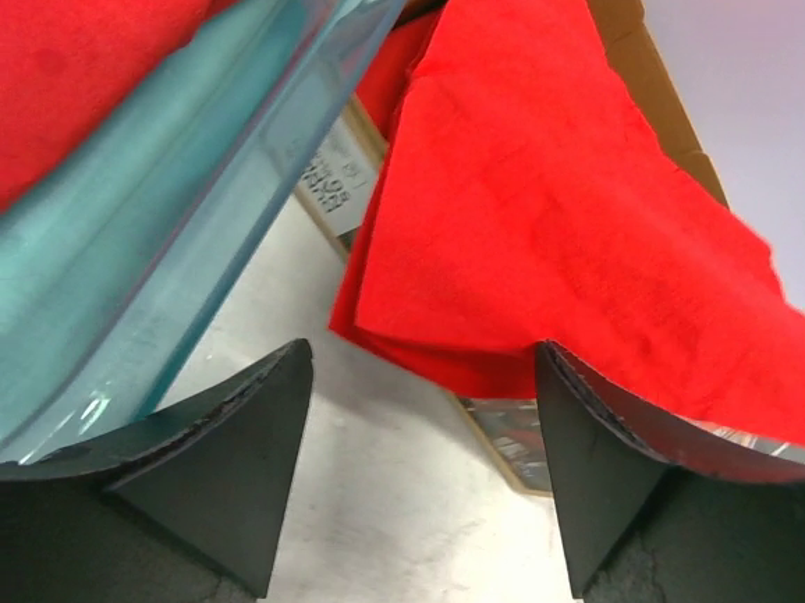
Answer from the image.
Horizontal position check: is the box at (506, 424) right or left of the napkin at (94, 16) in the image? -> right
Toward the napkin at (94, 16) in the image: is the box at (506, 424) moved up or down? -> up
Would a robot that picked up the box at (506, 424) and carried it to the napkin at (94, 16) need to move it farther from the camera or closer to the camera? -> closer
